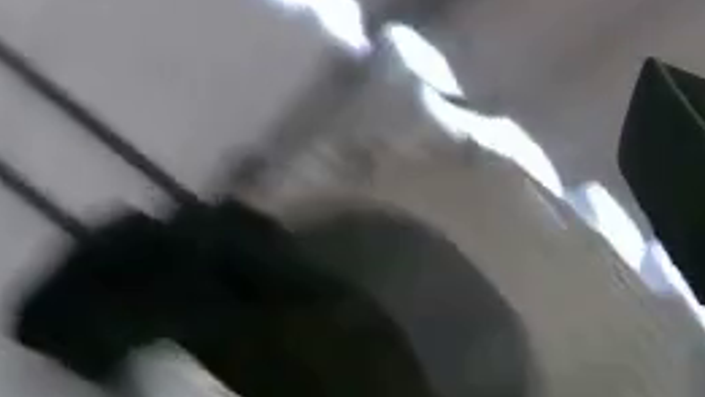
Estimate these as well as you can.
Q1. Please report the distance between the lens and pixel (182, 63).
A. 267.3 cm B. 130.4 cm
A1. B. 130.4 cm

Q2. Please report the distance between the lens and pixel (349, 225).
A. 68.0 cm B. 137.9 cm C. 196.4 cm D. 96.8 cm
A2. D. 96.8 cm

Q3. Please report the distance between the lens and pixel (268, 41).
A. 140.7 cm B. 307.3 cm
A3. A. 140.7 cm

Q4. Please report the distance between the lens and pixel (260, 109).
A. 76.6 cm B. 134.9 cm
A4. B. 134.9 cm

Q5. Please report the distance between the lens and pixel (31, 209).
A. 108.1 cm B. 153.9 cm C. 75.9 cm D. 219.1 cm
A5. A. 108.1 cm

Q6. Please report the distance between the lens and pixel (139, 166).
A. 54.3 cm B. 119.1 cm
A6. B. 119.1 cm

